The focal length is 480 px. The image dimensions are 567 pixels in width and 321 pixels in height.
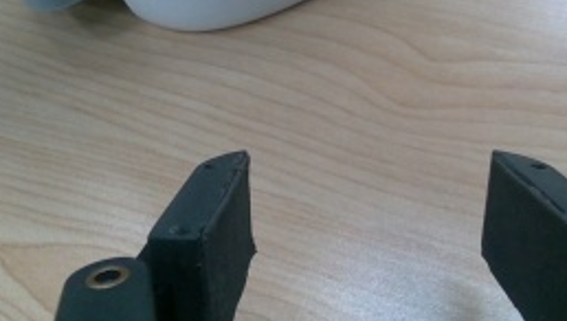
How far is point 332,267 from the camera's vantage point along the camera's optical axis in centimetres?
13.4

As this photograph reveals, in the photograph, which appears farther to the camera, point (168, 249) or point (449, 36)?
point (449, 36)

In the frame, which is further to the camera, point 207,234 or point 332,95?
point 332,95

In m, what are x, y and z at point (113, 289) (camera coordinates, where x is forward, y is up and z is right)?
(0.065, -0.017, -0.022)

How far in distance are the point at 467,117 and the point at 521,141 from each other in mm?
19

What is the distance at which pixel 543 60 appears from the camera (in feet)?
0.540

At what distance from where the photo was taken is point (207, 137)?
17.1cm

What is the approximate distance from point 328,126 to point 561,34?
3.79 inches

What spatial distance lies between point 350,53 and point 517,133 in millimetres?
69

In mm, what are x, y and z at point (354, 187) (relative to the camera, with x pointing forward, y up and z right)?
(148, -9, 23)

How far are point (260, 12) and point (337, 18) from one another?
32 millimetres

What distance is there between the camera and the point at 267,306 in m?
0.131

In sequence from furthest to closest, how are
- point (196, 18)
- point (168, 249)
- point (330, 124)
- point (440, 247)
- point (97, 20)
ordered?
point (97, 20) → point (196, 18) → point (330, 124) → point (440, 247) → point (168, 249)

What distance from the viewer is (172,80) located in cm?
19.2

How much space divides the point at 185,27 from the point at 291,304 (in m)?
0.126

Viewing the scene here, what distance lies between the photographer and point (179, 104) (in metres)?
0.183

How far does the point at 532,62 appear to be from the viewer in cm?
16.5

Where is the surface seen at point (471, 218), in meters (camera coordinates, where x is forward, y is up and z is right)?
(0.135, -0.017, 0.055)

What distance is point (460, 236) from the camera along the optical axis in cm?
13.2

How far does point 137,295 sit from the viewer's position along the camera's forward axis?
2.50 inches

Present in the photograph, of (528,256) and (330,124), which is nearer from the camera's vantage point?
(528,256)

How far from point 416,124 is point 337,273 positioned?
59mm

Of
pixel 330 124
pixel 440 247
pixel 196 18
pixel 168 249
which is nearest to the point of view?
pixel 168 249
